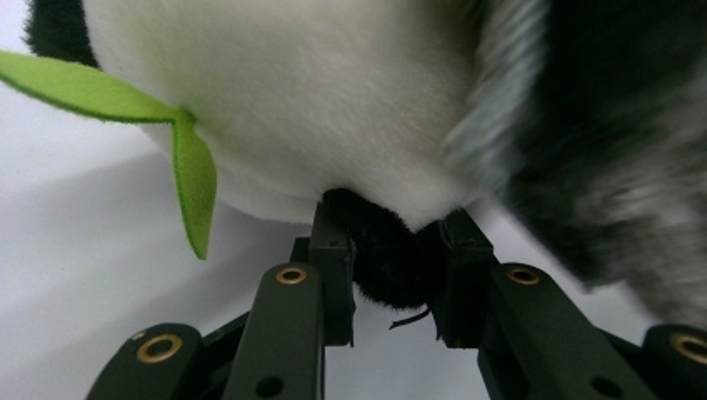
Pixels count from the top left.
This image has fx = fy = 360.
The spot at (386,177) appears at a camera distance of 8.0 cm.
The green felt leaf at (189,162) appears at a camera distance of 8.0 cm.
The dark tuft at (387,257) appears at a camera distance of 8.3 cm.
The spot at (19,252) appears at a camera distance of 12.7 cm.
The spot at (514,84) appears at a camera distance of 6.2 cm.
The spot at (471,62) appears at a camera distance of 6.7 cm.
